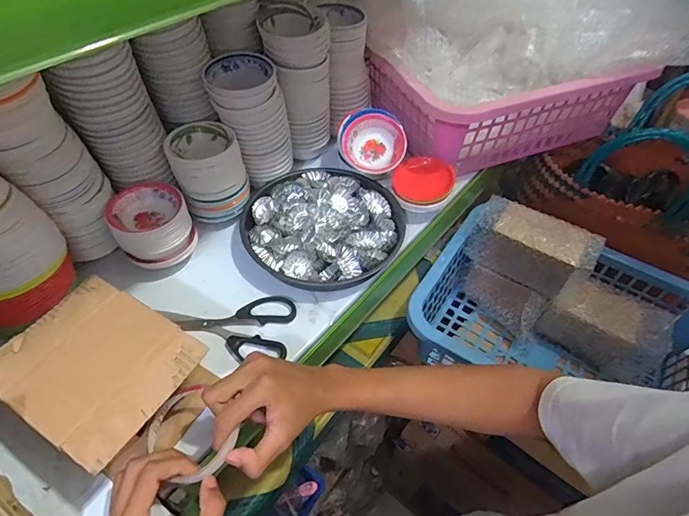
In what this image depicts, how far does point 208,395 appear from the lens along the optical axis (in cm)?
37.0

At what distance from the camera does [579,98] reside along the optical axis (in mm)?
619

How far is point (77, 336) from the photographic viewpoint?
400 mm

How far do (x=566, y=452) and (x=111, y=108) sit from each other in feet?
1.879

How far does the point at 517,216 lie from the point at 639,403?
39.1 centimetres

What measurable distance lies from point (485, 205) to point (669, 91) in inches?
14.59

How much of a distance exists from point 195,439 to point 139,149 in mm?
341

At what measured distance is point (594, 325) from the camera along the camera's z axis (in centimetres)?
64.9

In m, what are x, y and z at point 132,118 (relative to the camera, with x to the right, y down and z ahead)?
(-0.248, -0.163, 0.495)

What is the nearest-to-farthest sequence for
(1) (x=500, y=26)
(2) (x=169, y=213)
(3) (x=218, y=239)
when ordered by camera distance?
(2) (x=169, y=213) → (3) (x=218, y=239) → (1) (x=500, y=26)

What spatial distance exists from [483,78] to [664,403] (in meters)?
0.538

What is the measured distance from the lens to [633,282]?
2.193 ft

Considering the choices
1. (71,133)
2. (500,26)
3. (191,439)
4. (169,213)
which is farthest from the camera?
(500,26)

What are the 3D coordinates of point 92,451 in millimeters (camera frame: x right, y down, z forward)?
(-199, 154, 334)

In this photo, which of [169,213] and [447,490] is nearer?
[169,213]

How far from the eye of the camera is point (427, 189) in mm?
595

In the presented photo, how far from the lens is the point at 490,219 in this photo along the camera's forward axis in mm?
658

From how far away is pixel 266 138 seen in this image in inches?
22.76

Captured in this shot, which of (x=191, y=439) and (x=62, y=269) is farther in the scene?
(x=62, y=269)

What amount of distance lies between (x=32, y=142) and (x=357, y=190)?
15.18 inches

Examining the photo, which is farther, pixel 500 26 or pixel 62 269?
pixel 500 26

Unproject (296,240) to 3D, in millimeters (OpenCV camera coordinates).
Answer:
(-64, -24, 562)

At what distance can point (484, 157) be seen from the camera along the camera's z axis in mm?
653
